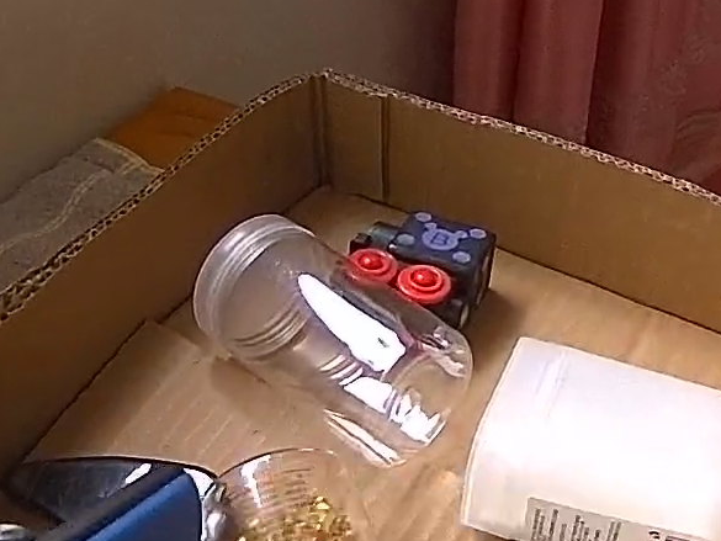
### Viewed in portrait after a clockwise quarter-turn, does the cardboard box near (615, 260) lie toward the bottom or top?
bottom

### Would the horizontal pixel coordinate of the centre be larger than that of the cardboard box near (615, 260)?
no

